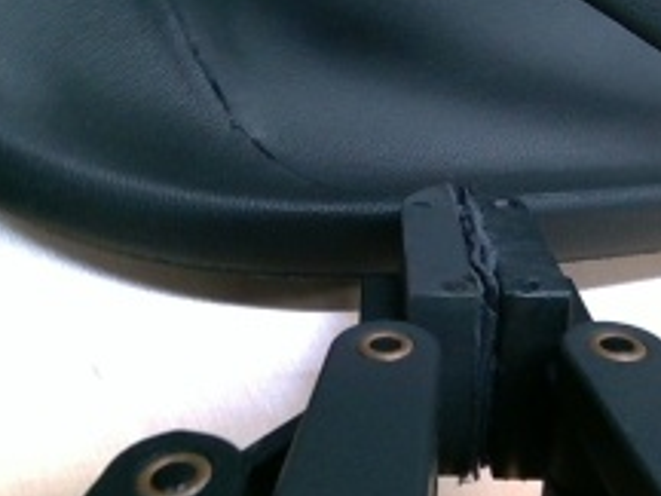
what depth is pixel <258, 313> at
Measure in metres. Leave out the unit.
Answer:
0.108
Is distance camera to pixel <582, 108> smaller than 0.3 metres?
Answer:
Yes.
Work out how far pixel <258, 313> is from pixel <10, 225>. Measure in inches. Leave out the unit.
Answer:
1.5
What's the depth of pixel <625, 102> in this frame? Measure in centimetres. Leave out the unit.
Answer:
13.3
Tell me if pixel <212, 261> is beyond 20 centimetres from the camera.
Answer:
No.
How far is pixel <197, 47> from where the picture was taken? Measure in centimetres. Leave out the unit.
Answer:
12.6
